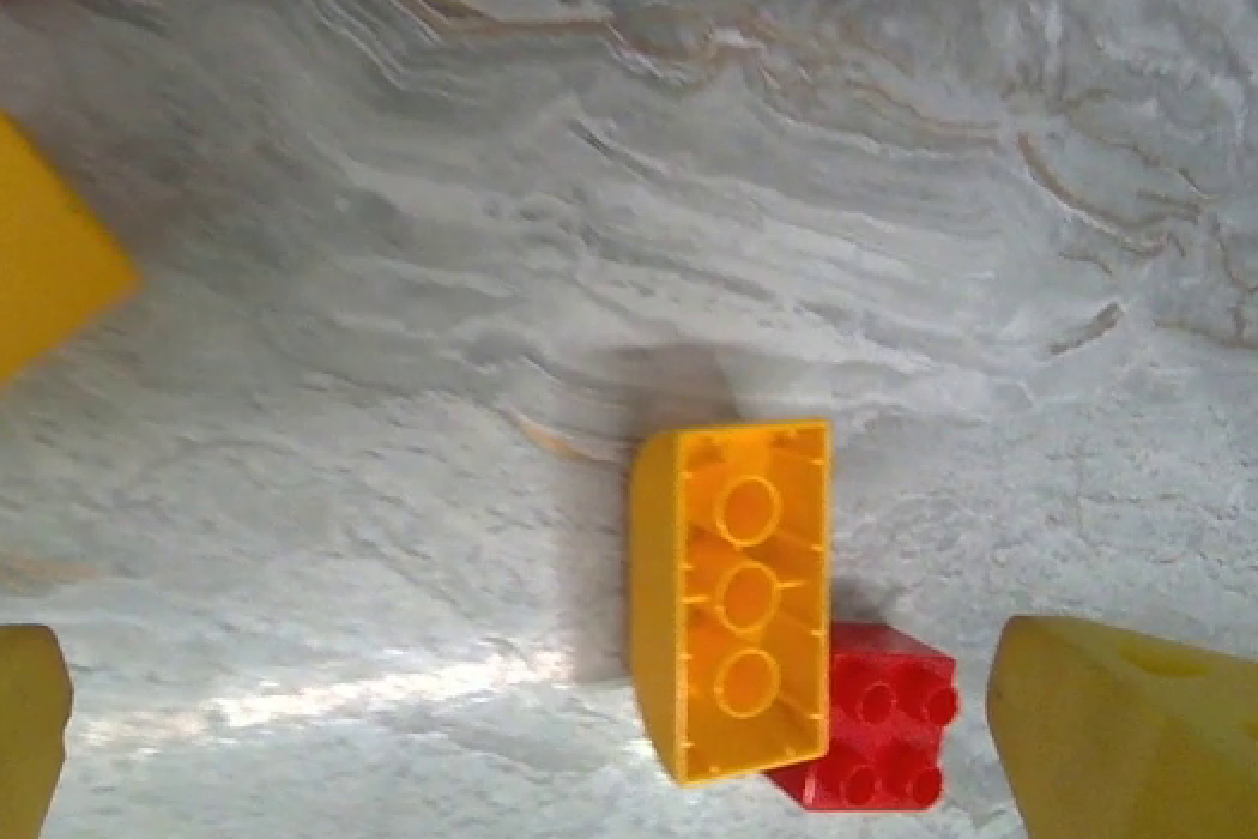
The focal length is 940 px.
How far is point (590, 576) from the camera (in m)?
0.182
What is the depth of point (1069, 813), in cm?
8.0
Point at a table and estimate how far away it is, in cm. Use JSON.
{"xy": [454, 224], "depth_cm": 16.9}
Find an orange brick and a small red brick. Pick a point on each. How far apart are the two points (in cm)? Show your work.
Orange brick: at (736, 593), depth ≈ 17.6 cm
Small red brick: at (871, 715), depth ≈ 18.1 cm
Offset in the image plane ≈ 3.7 cm
Depth offset = 18.1 - 17.6 = 0.5 cm
Straight-line distance = √(offset in the image plane² + depth offset²) = √(3.7² + 0.5²) = 3.7 cm
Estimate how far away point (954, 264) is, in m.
0.207
